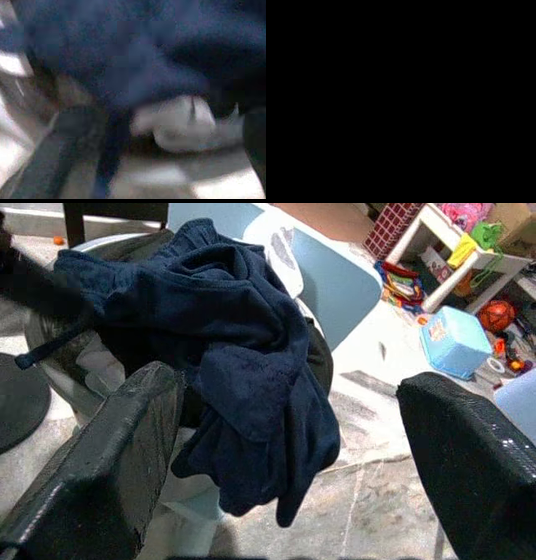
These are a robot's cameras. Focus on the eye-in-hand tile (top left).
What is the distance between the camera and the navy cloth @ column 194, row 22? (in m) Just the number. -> 0.091
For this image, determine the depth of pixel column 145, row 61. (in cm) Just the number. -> 10.0
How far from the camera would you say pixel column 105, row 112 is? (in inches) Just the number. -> 3.6
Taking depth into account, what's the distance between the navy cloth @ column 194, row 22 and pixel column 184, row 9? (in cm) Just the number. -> 0.5
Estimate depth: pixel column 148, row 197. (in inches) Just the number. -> 28.0
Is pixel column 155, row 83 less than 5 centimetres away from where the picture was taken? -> no
